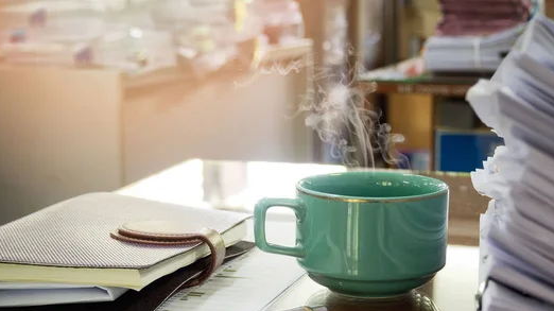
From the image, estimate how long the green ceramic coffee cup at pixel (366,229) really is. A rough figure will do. 11cm
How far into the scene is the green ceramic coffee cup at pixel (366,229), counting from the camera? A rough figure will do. 77cm
